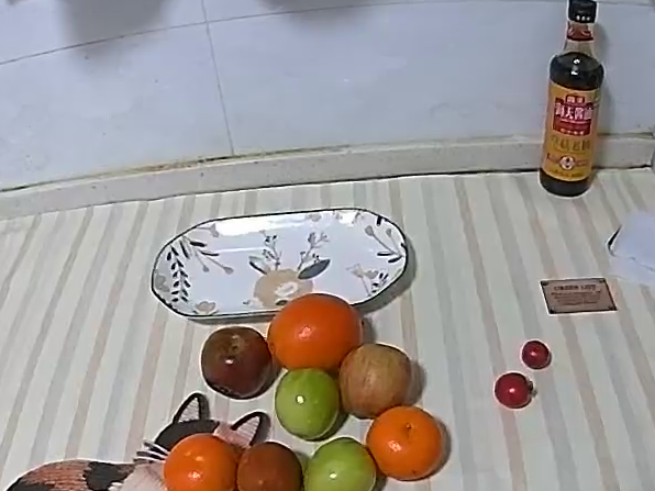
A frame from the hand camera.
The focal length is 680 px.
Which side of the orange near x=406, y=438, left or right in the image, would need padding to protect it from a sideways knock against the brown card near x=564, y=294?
right

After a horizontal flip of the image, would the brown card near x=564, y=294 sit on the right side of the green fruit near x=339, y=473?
no

